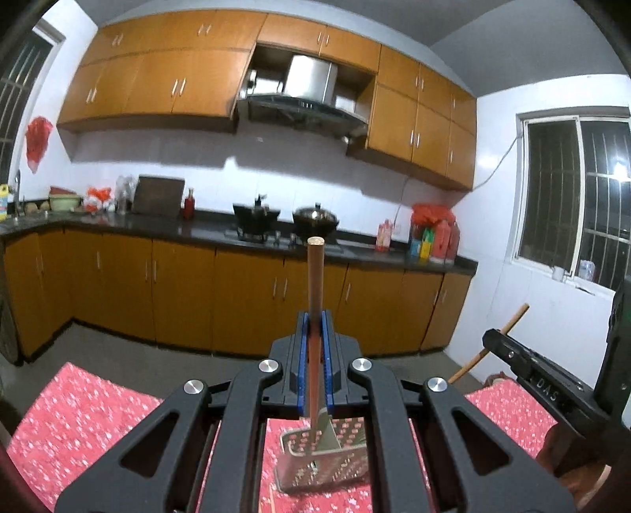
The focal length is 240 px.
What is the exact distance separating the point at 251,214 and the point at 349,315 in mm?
864

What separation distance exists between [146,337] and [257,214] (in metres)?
1.077

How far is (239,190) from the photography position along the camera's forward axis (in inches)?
67.23

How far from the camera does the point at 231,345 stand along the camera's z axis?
4.467 ft

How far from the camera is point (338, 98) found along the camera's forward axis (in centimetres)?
172.1

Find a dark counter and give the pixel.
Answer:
[197,225]

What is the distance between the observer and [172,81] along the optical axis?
1.071 m

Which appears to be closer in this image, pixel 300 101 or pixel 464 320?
pixel 300 101

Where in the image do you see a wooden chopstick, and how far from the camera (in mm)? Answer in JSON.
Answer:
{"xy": [316, 284], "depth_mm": 114}

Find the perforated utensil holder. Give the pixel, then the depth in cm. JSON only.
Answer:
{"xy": [323, 462], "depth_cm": 20.0}

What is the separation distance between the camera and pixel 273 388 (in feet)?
0.226

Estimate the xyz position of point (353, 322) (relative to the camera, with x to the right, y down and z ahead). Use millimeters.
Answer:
(254, 430, 1526)

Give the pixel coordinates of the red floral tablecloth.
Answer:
[87, 410]

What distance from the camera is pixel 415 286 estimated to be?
5.193ft

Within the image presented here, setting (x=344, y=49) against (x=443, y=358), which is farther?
(x=443, y=358)

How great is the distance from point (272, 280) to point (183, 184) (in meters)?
1.026

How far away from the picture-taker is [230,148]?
5.329ft

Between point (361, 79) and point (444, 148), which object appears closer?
point (361, 79)

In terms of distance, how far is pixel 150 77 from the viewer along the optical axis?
101.4 centimetres

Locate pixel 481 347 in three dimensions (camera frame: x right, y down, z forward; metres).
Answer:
(1.330, 0.730, 1.504)

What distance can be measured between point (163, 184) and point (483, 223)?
8.419 feet
